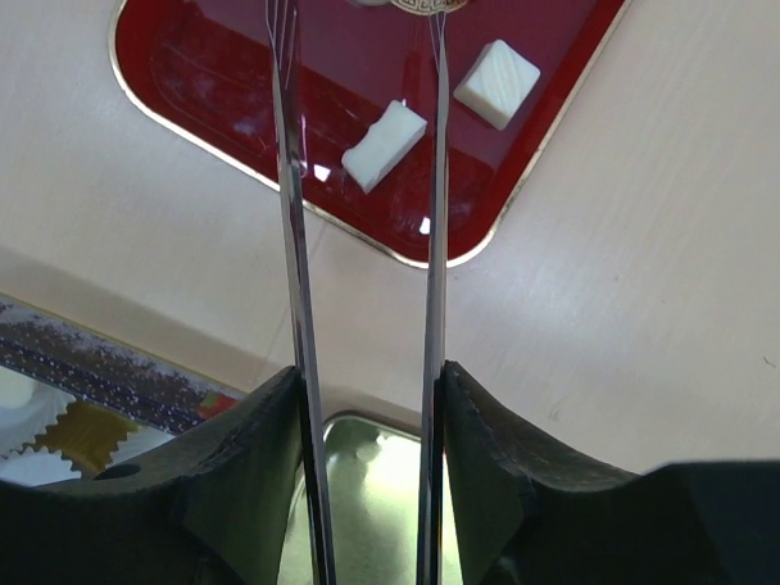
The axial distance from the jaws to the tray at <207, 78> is 12.7 centimeters.
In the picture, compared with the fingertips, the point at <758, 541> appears lower.
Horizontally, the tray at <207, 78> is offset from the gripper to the left.
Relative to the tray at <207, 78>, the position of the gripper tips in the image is lower.
